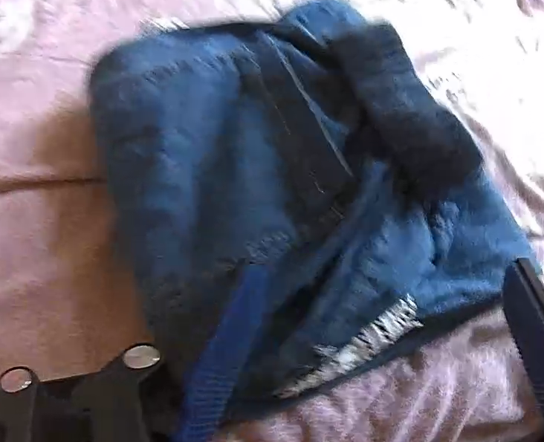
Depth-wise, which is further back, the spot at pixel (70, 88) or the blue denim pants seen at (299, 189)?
The spot at pixel (70, 88).

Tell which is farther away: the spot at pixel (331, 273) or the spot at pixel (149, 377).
The spot at pixel (331, 273).

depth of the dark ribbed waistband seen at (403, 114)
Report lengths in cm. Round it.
Roughly 18 centimeters.

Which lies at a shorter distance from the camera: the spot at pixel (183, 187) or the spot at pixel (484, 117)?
The spot at pixel (183, 187).

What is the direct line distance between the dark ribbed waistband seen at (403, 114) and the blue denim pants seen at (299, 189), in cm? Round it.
Roughly 5 centimeters.

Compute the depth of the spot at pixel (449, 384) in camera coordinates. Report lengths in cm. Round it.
Roughly 20 centimeters.

